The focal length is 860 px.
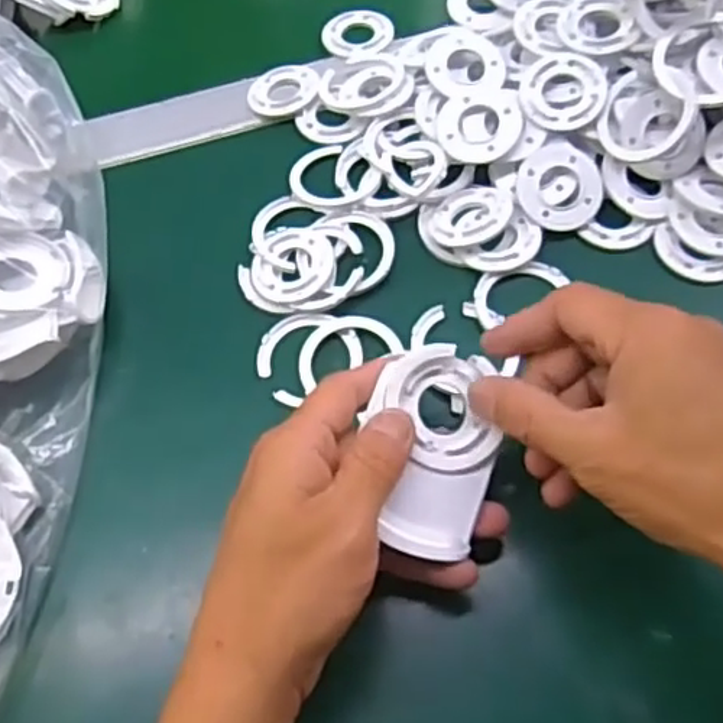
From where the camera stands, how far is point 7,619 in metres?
0.366

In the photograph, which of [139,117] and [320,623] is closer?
[320,623]

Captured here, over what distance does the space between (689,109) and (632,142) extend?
32mm

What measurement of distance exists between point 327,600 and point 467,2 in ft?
1.255

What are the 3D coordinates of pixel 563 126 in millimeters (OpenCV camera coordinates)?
(106, -124, 446)

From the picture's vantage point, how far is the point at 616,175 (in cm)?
44.6

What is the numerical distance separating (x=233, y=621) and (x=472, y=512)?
0.354ft

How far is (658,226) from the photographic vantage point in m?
0.446

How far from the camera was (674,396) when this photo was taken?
29.8 cm

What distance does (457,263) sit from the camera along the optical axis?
0.445m

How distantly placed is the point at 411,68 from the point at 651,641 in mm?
313

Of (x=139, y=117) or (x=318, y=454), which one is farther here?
(x=139, y=117)

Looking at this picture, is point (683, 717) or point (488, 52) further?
point (488, 52)

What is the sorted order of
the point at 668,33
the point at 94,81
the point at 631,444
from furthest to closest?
1. the point at 94,81
2. the point at 668,33
3. the point at 631,444

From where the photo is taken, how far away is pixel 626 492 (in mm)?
308

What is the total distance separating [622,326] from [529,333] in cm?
4.6

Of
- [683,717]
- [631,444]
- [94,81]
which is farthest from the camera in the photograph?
[94,81]

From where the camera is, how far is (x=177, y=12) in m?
0.979

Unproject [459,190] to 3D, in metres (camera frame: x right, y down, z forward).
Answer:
(0.052, -0.093, 0.459)

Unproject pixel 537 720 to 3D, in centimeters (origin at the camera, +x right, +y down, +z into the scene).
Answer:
(6.8, 13.9, 36.1)

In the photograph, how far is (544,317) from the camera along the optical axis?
348 mm

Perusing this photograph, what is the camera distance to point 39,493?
39.5 centimetres
